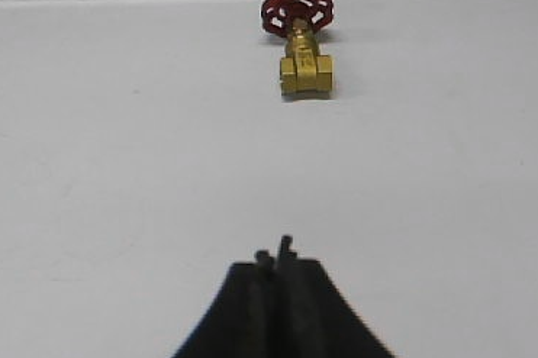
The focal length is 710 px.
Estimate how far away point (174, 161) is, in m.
0.44
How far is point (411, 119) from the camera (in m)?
0.46
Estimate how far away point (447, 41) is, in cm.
51.5
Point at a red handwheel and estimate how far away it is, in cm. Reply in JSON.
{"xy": [309, 3], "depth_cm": 48.7}
